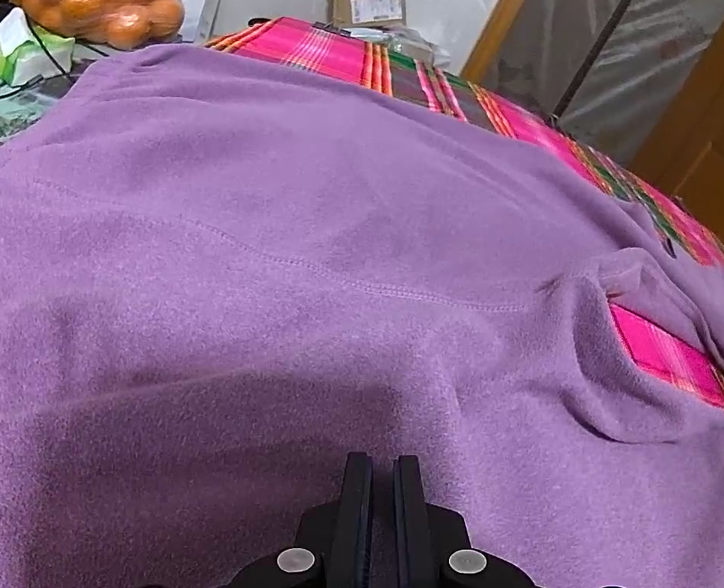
Give the pixel coordinates of a purple fleece garment. Answer: (206, 295)
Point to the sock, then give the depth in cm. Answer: I don't see the sock anywhere in the frame.
Find the pink plaid cloth. Give the pixel, then the depth in cm. Answer: (450, 83), 53.6 centimetres
